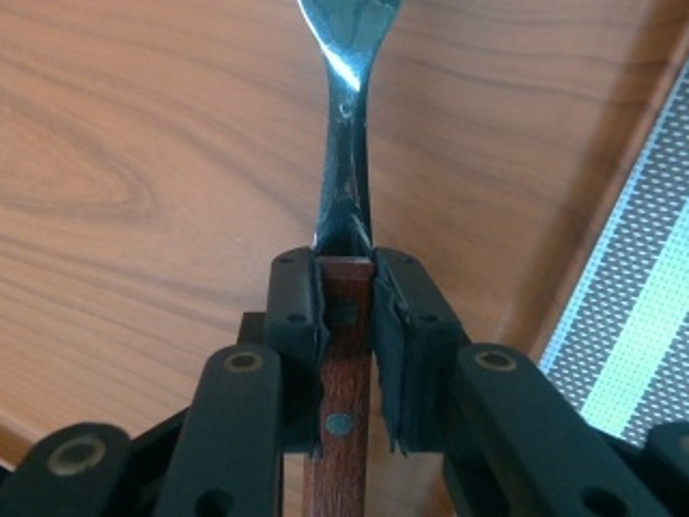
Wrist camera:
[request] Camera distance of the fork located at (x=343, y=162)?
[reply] 0.087 metres
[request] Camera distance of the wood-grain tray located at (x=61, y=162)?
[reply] 0.156 metres
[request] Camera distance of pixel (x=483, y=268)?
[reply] 0.130 metres
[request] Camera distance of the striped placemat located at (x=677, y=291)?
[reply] 0.123 metres
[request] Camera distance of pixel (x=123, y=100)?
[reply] 0.146 metres
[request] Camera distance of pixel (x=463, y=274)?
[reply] 0.132 metres
